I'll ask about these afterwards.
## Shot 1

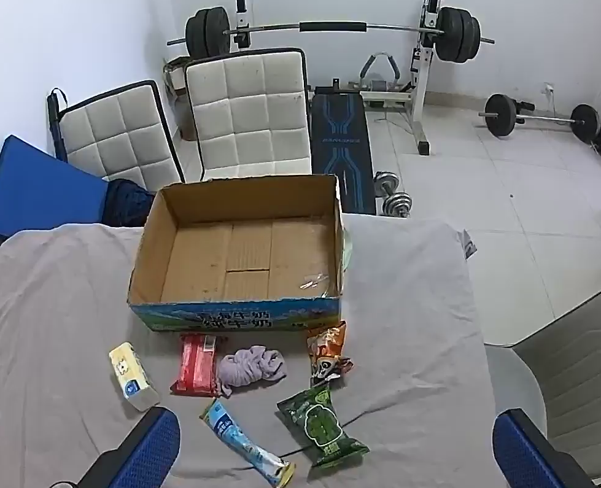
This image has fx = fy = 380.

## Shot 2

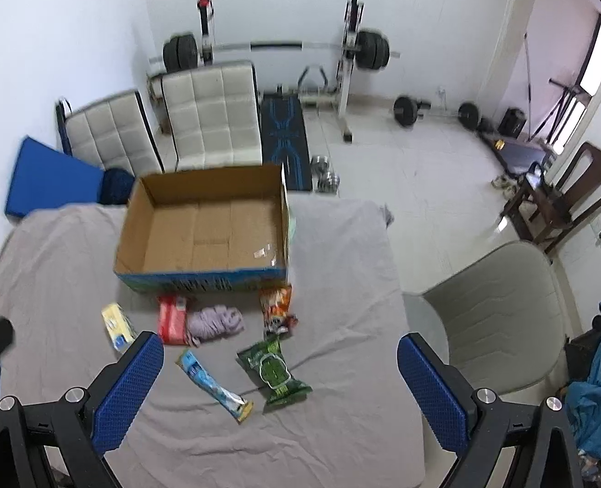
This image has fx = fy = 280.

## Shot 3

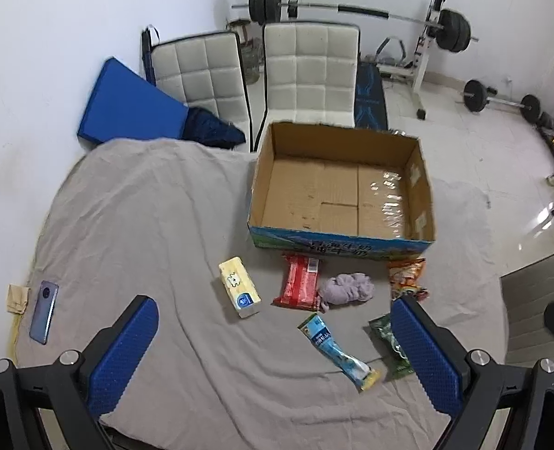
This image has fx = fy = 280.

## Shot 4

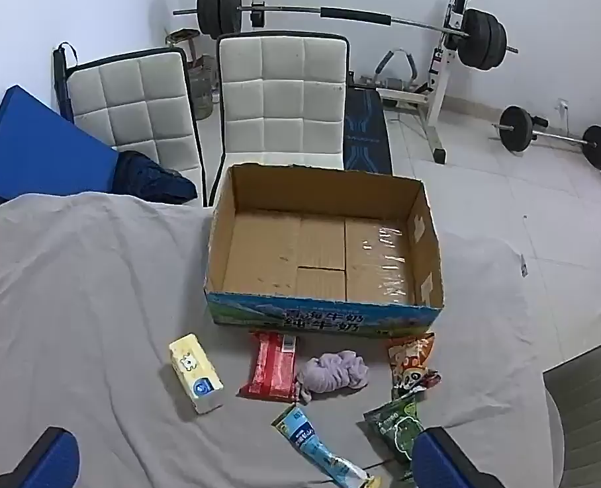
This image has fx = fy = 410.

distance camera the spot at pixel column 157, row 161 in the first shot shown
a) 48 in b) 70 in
a
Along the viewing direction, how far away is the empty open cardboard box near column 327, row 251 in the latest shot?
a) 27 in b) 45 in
a
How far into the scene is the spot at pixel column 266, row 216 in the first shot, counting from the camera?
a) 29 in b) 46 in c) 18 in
a
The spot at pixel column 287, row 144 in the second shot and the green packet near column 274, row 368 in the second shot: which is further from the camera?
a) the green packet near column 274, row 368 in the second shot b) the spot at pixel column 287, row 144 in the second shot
b
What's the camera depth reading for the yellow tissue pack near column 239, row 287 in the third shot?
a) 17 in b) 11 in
a
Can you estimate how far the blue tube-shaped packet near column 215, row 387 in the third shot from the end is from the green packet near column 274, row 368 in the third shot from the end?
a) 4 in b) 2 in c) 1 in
a
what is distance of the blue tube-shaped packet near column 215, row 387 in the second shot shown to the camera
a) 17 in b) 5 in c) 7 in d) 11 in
a
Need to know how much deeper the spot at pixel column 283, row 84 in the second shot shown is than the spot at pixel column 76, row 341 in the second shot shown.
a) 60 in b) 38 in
a
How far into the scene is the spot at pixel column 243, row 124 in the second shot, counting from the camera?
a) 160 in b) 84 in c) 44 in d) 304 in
c
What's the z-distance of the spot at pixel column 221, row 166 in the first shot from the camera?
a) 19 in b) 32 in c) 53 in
c
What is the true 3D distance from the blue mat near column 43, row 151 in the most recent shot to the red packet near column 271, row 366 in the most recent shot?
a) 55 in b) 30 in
b
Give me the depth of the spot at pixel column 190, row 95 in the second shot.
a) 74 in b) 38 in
b
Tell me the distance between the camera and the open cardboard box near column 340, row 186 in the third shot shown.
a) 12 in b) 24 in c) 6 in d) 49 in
b
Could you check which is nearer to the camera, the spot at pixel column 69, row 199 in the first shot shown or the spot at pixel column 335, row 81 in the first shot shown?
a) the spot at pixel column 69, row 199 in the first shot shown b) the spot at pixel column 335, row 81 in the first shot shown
a
